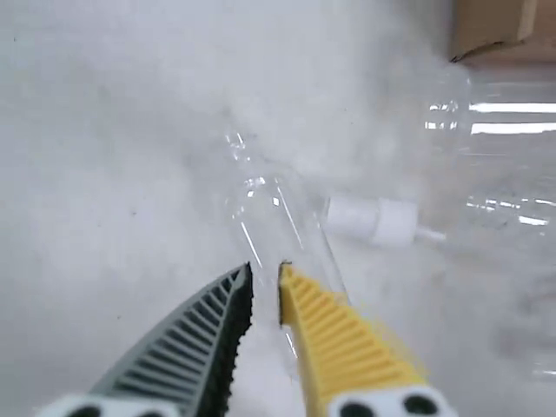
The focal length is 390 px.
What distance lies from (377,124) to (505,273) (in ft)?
0.325

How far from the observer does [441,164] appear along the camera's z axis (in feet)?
0.596

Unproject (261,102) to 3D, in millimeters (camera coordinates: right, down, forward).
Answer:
(-8, -48, 175)

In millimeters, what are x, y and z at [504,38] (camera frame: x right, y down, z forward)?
(77, -59, 135)

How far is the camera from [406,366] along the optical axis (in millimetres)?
89

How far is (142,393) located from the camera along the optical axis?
0.079m

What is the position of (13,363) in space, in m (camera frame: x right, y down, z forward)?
(-0.142, 0.082, 0.209)

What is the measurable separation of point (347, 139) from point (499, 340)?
133mm

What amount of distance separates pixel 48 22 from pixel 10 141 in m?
0.056

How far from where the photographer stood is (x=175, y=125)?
178 millimetres

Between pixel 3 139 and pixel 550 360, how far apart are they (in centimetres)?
29.7

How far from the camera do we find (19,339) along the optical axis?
0.674ft

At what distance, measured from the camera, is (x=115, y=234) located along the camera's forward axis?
191mm

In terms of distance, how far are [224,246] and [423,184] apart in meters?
0.099

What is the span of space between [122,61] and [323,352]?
5.84 inches

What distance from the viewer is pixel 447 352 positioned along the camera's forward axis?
206 mm

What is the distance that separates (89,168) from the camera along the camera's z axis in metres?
0.183

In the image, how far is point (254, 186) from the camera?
0.607 ft
